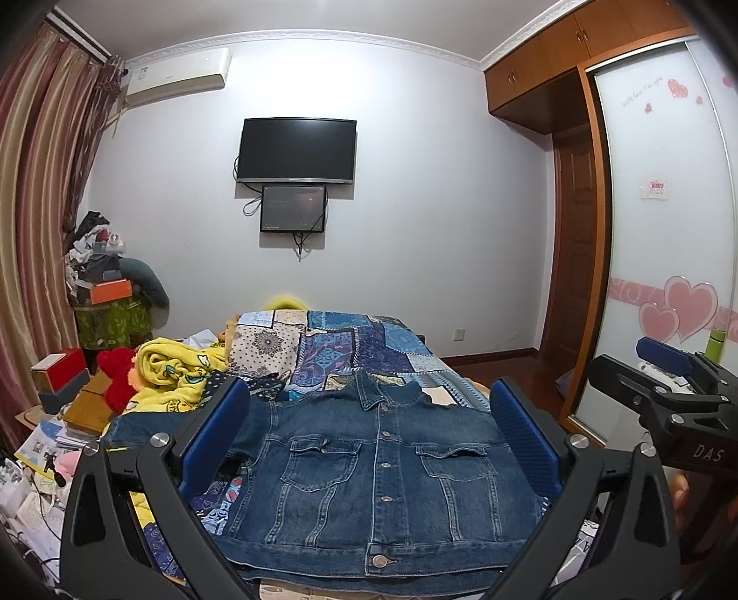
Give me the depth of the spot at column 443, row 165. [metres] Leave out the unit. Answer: 1.80
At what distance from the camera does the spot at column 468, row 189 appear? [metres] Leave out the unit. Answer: 1.87
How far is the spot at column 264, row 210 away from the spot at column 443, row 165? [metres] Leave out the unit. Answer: 1.23
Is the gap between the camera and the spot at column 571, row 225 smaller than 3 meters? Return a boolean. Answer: true
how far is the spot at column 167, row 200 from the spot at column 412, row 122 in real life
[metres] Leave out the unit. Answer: 1.73
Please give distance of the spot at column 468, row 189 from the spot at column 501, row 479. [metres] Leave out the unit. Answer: 1.94
